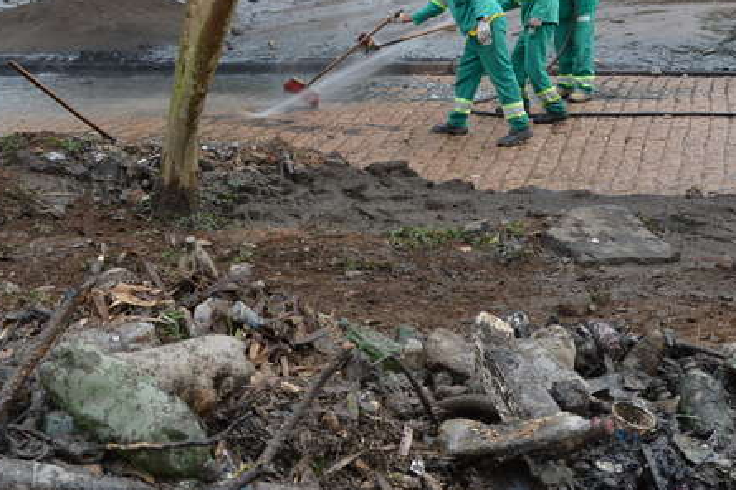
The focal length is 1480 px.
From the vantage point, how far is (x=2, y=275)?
29.1ft

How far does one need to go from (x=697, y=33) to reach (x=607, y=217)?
7.72m

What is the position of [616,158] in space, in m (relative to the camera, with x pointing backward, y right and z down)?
(-12.06, 2.01, -0.70)

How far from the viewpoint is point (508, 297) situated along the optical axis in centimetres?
866

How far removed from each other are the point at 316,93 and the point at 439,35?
8.49 feet

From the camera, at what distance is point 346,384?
5.61m

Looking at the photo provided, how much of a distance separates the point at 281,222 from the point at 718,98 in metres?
5.52

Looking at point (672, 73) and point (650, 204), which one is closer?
point (650, 204)

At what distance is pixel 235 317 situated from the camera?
6.22 metres

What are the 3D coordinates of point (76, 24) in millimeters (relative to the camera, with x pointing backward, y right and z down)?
(-17582, -3455, -2619)

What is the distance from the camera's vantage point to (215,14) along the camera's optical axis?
881cm

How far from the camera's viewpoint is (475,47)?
503 inches

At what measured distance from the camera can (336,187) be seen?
1100 centimetres

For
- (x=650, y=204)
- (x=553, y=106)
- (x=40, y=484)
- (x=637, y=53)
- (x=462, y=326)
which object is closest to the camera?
(x=40, y=484)

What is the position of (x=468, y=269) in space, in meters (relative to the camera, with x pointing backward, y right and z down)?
(-9.11, 0.62, 0.15)

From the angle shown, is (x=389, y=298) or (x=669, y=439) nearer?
(x=669, y=439)

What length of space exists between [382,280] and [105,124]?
5353 millimetres

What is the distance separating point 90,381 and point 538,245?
16.2 ft

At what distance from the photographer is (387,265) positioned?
9127 mm

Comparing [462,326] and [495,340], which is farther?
[462,326]

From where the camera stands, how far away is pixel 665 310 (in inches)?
333

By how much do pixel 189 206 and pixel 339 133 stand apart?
138 inches

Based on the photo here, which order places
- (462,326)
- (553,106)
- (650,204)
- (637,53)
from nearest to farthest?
(462,326), (650,204), (553,106), (637,53)
